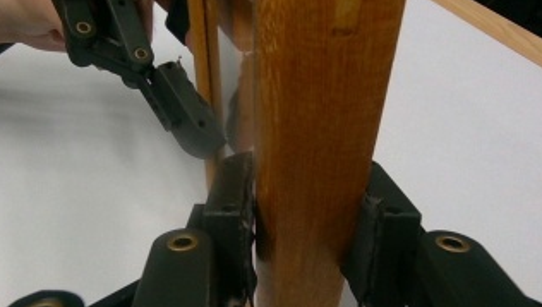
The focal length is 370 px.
The distance between the camera and the surface at x=314, y=215 comes out to 8 centimeters.
The distance between the camera and the surface at x=479, y=72 comes out to 36 centimeters.
The distance between the camera and the surface at x=14, y=72 comes out to 34 centimeters.
